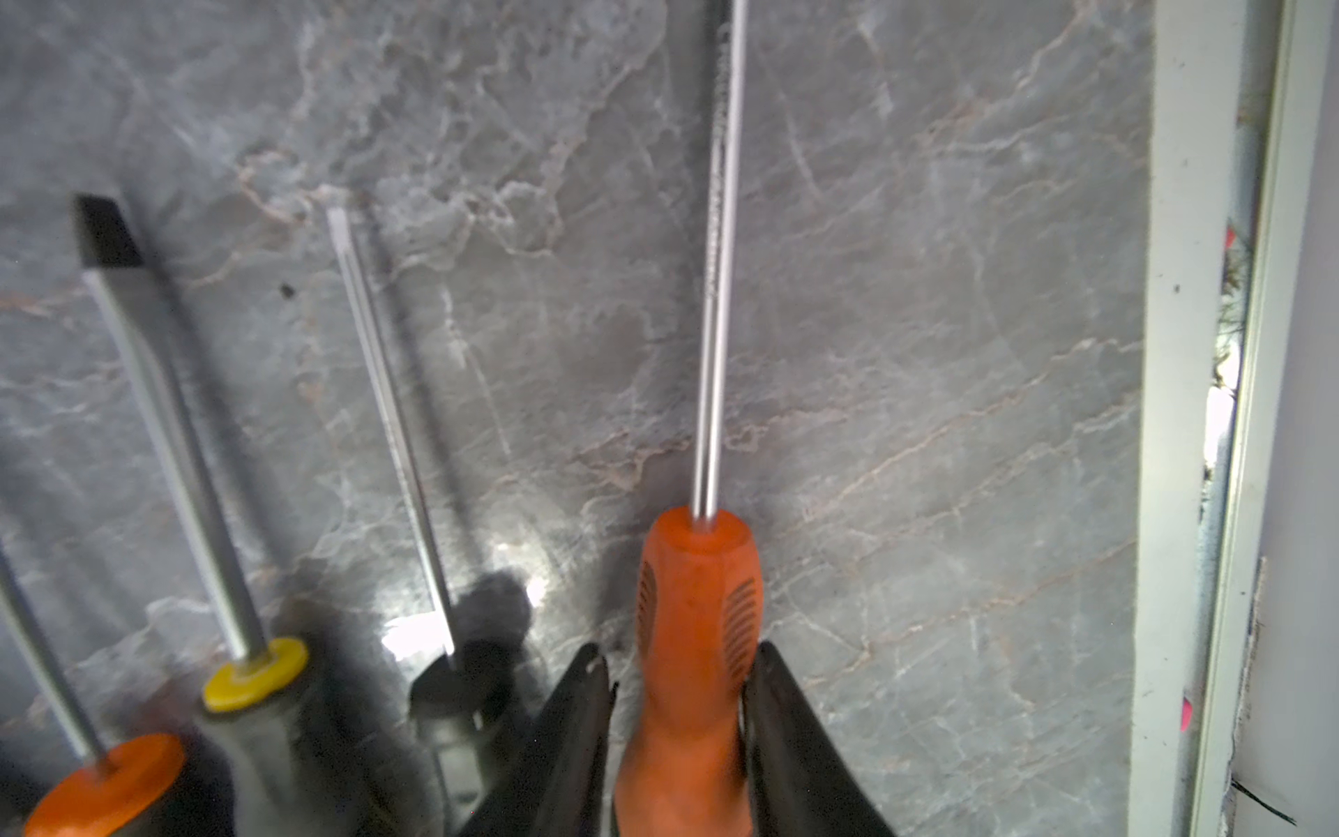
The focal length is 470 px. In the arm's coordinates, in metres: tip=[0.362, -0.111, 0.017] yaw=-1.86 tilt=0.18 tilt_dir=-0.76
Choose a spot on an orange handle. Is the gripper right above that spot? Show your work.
Orange handle: pixel (696, 580)
Going straight down, the gripper lands at: (673, 677)
Error right in the image ≈ 0.003 m
Error up in the image ≈ 0.028 m
Image right, in the arm's axes = (cos(yaw), sin(yaw)) = (cos(-1.86), sin(-1.86)) = (-0.285, -0.958)
Image up, in the arm's axes = (-sin(yaw), cos(yaw)) = (0.958, -0.285)
Move = error right · image right + error up · image up = 0.003 · (-0.285, -0.958) + 0.028 · (0.958, -0.285) = (0.026, -0.011) m
Goal = tip + move = (0.362, -0.111) + (0.026, -0.011) = (0.388, -0.122) m
Distance to move = √(0.026² + (-0.011)²) = 0.028 m
Lined up (within 0.02 m)? 0.028 ≥ 0.02, so no
